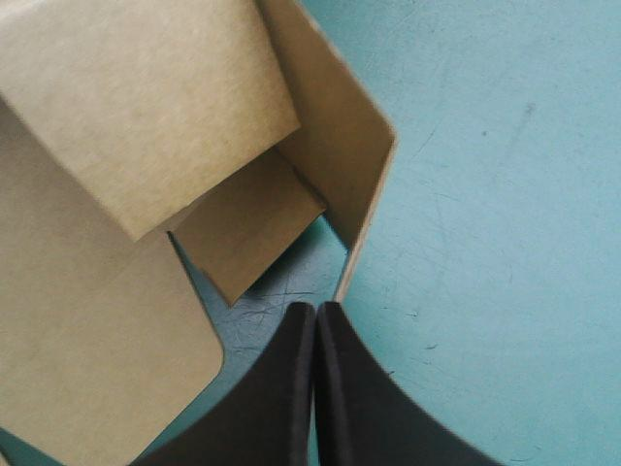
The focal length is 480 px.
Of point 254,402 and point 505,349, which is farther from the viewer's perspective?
point 505,349

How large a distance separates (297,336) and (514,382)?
0.889ft

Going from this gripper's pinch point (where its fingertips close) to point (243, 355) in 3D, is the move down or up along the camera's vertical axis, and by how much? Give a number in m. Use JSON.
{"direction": "down", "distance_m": 0.067}

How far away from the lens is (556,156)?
0.340 metres

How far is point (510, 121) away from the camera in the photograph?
34.7 centimetres

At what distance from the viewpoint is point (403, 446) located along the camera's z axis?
0.209 ft

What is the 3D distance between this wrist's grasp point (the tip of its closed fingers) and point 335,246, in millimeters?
215

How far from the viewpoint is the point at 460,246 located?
1.092ft

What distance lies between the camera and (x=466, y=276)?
0.329 metres

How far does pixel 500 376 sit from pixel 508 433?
0.116 feet

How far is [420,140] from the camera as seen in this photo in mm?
348

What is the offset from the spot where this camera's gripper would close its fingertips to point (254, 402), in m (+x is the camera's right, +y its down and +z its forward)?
(-0.010, -0.002, -0.047)

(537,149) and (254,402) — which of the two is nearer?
(254,402)

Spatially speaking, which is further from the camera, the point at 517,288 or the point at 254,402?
the point at 517,288

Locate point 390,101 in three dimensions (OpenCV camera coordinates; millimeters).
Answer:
(60, -80, 355)

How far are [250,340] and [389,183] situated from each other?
0.479ft

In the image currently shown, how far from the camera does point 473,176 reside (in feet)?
1.119

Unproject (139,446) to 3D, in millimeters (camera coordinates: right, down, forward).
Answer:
(-107, 148, 305)

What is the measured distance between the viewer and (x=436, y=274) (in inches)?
13.01

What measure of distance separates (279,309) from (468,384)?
134 millimetres

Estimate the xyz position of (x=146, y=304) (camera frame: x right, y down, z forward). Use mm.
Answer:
(-109, 63, 322)

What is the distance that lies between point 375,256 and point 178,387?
160 millimetres

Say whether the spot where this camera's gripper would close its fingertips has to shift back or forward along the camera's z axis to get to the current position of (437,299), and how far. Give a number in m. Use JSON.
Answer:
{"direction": "forward", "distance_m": 0.205}

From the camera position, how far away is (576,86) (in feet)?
1.144

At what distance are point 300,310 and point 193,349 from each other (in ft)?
0.796
